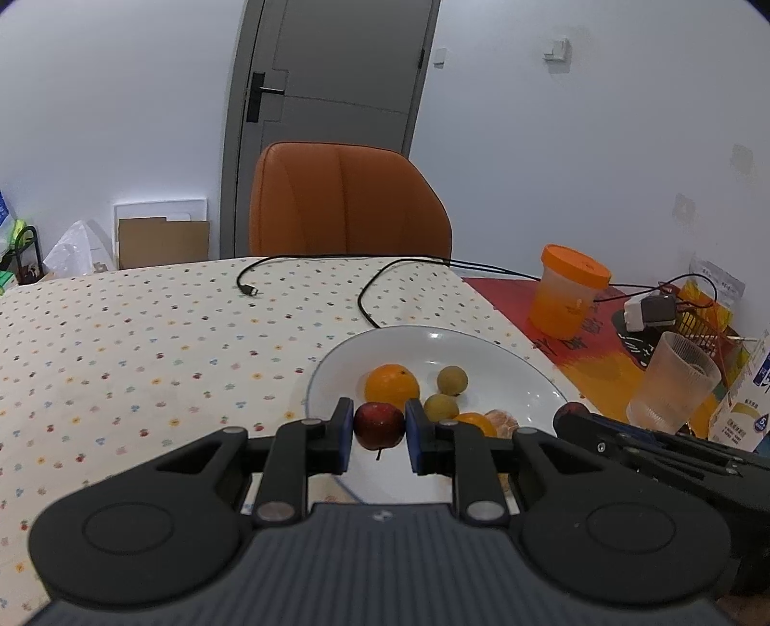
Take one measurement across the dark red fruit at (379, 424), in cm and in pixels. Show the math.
Physical span ≈ 1.8 cm
Edge pixels: (379, 402), (379, 449)
Apparent span = 449 - 402 = 47 px
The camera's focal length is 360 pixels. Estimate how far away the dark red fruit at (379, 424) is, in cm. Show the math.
Distance = focal length · physical span / apparent span = 360 · 1.8 / 47 = 13.8 cm
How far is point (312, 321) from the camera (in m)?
0.365
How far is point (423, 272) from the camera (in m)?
0.523
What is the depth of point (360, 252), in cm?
71.5
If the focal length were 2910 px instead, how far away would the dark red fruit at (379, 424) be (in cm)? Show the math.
Distance = focal length · physical span / apparent span = 2910 · 1.8 / 47 = 111.4 cm
